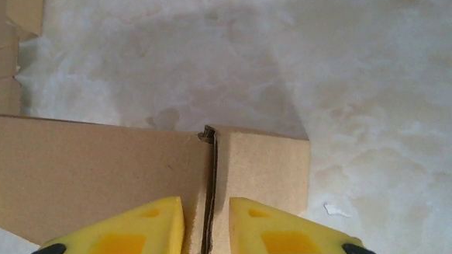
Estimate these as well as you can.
lateral move to align with the box at <44, 179>	Left by 7.3 cm
jaw tips to the box at <44, 179> forward along the tool axis	3.9 cm
